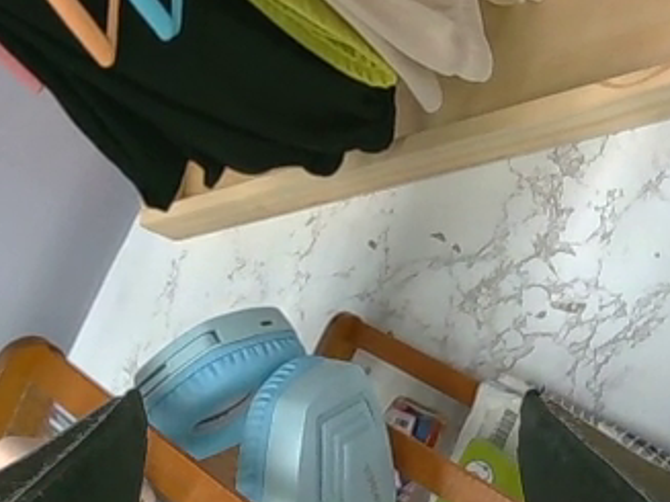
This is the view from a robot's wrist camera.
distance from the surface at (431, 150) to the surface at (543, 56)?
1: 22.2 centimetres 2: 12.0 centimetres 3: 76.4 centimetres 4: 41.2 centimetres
2
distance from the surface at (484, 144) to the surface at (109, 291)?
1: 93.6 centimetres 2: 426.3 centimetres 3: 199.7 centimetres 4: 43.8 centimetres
4
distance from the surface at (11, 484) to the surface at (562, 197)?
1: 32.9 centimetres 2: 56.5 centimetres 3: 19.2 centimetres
2
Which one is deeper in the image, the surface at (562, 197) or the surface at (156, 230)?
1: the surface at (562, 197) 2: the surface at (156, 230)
2
